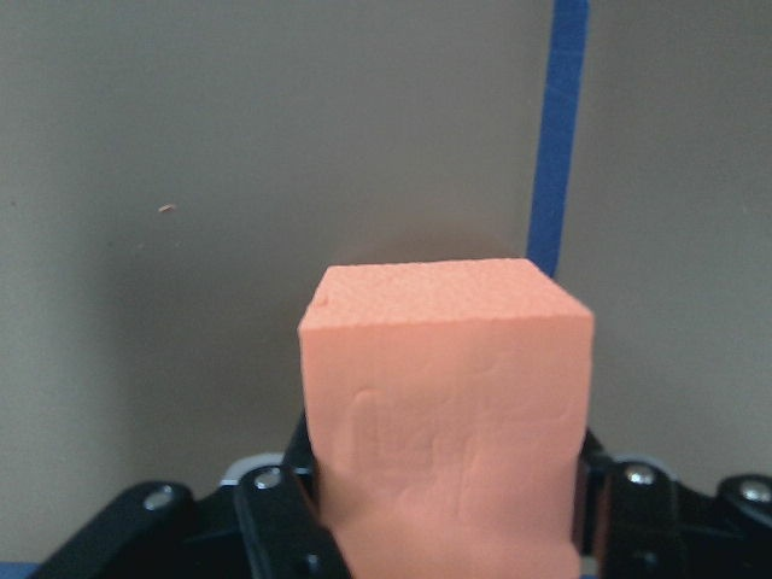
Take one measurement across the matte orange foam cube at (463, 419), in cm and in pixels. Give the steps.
Actual span ≈ 5.7 cm
Endpoints: (308, 419), (585, 419)
Span in the image = 585 - 308 = 277 px
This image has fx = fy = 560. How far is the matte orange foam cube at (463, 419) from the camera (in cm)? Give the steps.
Depth = focal length · actual span / span in the image = 560 · 5.7 / 277 = 11.5 cm
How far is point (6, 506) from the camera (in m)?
0.19
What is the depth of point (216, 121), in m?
0.16
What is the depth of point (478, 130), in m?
0.16
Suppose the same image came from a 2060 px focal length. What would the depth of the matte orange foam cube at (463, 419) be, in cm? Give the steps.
Depth = focal length · actual span / span in the image = 2060 · 5.7 / 277 = 42.4 cm
